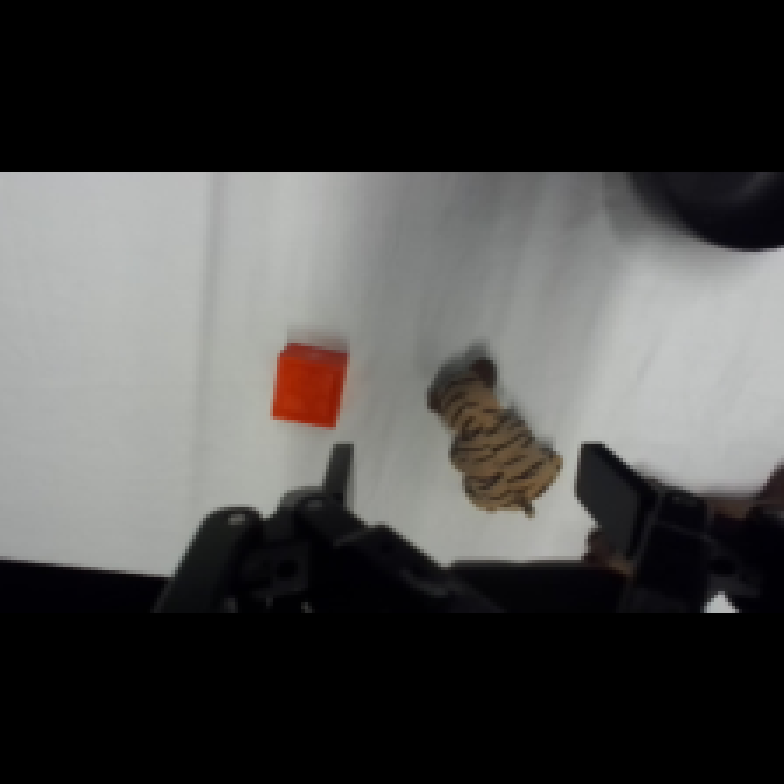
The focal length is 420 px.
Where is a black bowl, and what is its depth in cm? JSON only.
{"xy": [719, 208], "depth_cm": 35.4}
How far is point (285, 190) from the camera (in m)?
0.352
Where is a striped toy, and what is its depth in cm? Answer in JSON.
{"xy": [491, 439], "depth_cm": 35.4}
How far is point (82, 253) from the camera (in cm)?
36.5
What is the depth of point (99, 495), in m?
0.434
